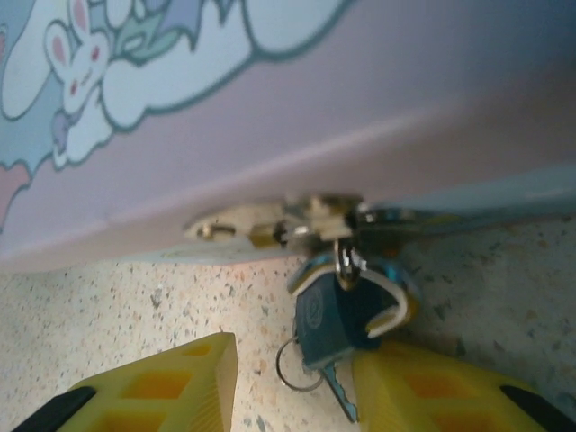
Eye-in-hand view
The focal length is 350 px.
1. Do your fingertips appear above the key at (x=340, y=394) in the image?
yes
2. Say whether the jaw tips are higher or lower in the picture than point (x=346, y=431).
higher
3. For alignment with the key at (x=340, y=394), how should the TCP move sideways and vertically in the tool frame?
0.013 metres right, 0.015 metres down
